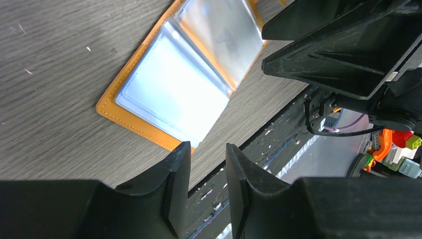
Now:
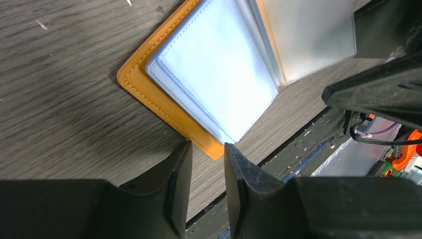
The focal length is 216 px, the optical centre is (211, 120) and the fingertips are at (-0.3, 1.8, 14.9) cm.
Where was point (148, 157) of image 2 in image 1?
[118, 159]
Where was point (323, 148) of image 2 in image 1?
[288, 144]
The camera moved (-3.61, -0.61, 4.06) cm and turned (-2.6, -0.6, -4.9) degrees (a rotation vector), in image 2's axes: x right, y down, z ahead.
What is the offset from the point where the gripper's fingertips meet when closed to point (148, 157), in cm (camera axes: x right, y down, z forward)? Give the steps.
Same point in image 1: (118, 159)
Lens distortion: small
Corrected for the turn = (118, 159) rotated by (2.6, 0.6, 4.9) degrees = (119, 141)
Disparity in x = 119 - 148 = -29 px
Pixels from centre = 119 - 211 = -92 px
Depth = (focal length * move right - pixels from centre * move ahead) / disparity = (216 * (-3.61) - (-92) * 4.06) / (-29) = (-779.76 - (-373.52)) / (-29) = -406.24 / (-29) = 14.0 cm
Right of the camera = (x - centre x) * depth / focal length = (148 - 211) * 14.0 / 216 = -4.1 cm
Down from the camera = (y - centre y) * depth / focal length = (157 - 120) * 14.0 / 216 = 2.4 cm
From the fingertips = (right, down, depth) - fingertips = (-4.1, 2.4, 14.0) - (-0.3, 1.8, 14.9) = (-3.8, 0.6, -0.9) cm
Between the fingers? maybe
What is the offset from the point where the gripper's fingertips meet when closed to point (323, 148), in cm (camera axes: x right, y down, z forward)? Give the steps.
Same point in image 1: (288, 144)
Lens distortion: small
Corrected for the turn = (288, 144) rotated by (2.6, 0.6, 4.9) degrees = (288, 141)
Disparity in x = 288 - 323 = -35 px
Pixels from centre = 288 - 211 = 77 px
Depth = (focal length * move right - pixels from centre * move ahead) / disparity = (216 * (-3.61) - 77 * 4.06) / (-35) = (-779.76 - 312.62) / (-35) = -1092.38 / (-35) = 31.2 cm
Right of the camera ≈ 16.4 cm
Down from the camera ≈ 4.1 cm
From the fingertips = (right, down, depth) - fingertips = (16.4, 4.1, 31.2) - (-0.3, 1.8, 14.9) = (16.7, 2.3, 16.3) cm
Between the fingers? no
